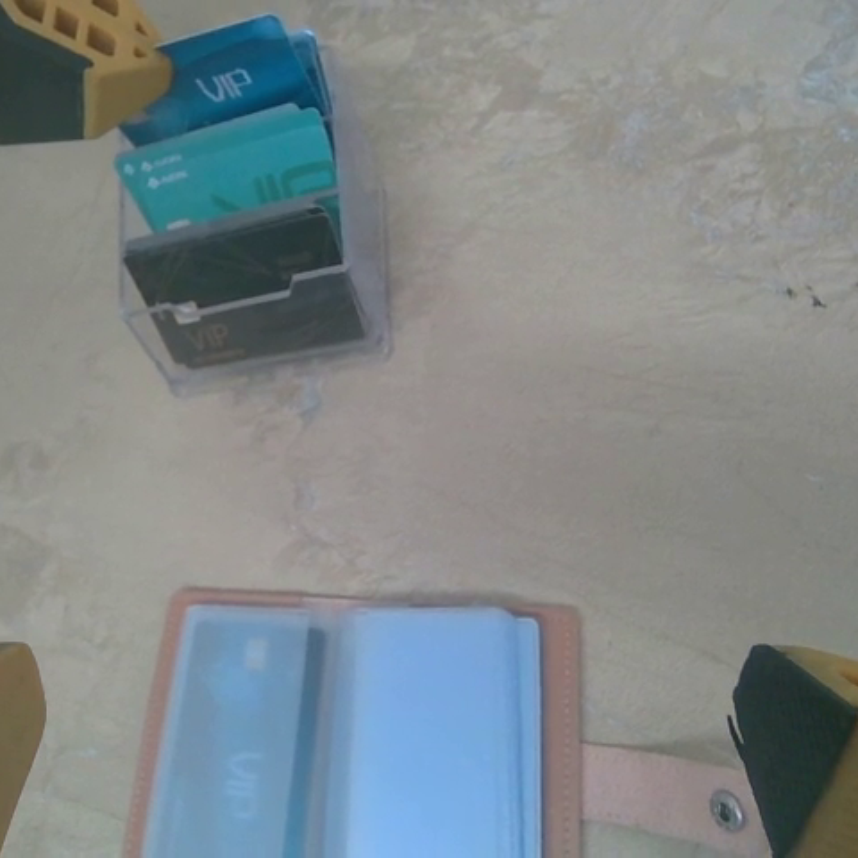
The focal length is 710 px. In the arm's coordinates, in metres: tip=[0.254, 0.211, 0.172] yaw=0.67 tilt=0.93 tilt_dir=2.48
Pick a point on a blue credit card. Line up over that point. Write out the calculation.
Blue credit card: pixel (236, 70)
Spot straight below the gripper: (532, 715)
Gap right in the image: about -0.087 m
Gap up in the image: about 0.231 m
Image right, in the arm's axes = (cos(yaw), sin(yaw)) = (cos(0.67), sin(0.67)) = (0.784, 0.621)
Image up, in the arm's axes = (-sin(yaw), cos(yaw)) = (-0.621, 0.784)
Move = gap right * image right + gap up * image up = -0.087 * (0.784, 0.621) + 0.231 * (-0.621, 0.784) = (-0.212, 0.127) m
Target = tip + move = (0.254, 0.211) + (-0.212, 0.127) = (0.042, 0.338) m
Distance to move = sqrt((-0.212)^2 + 0.127^2) = 0.247 m
Lined up before the move (within 0.02 m)? 0.247 >= 0.02, so no
